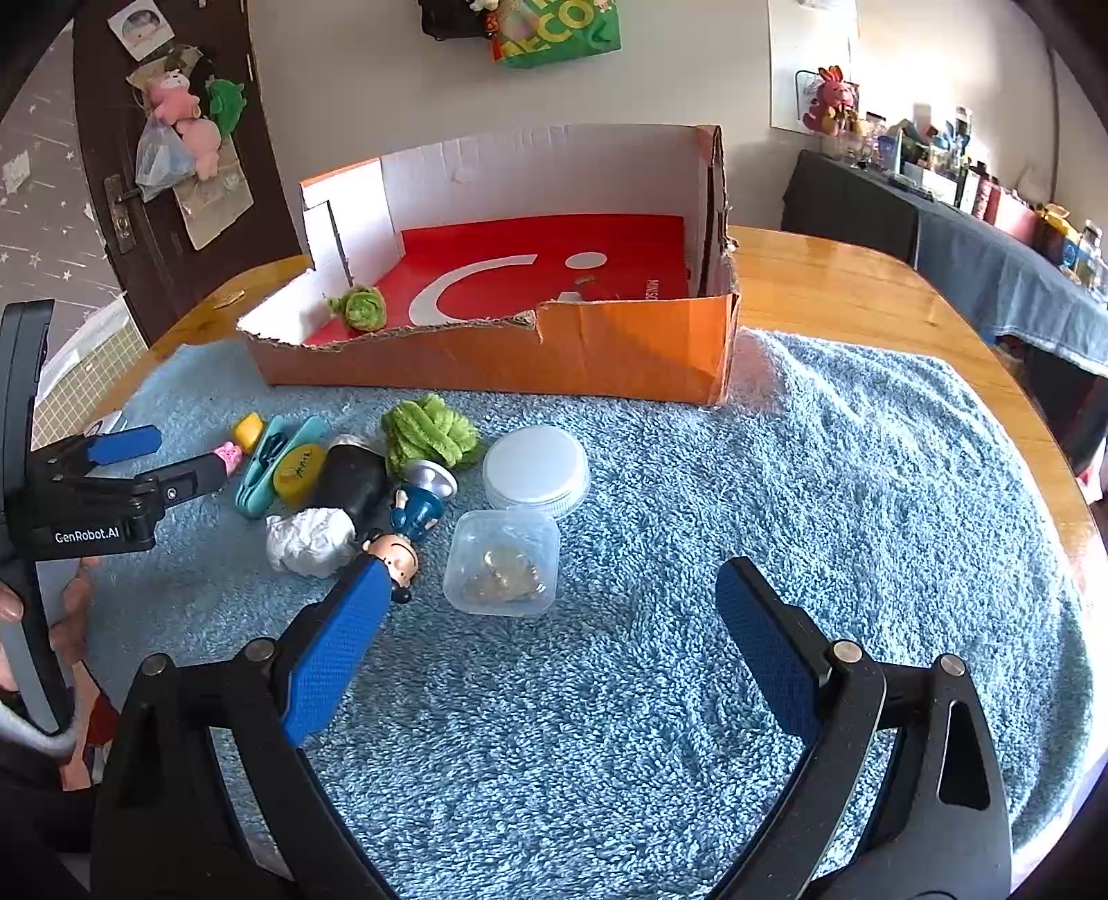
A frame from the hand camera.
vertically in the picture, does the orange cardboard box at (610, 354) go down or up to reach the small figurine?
down
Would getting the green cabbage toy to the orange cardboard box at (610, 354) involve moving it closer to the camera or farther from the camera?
closer
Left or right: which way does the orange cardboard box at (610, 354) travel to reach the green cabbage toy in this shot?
left
